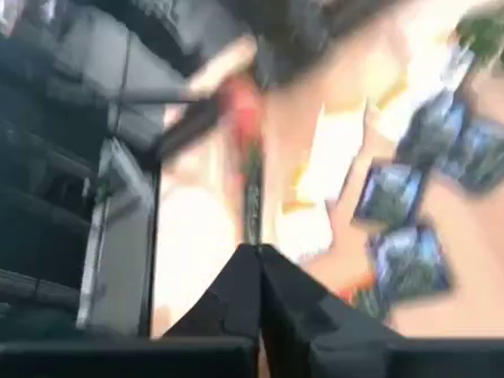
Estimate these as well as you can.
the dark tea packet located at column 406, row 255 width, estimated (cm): 6.4
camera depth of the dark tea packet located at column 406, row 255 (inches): 14.2
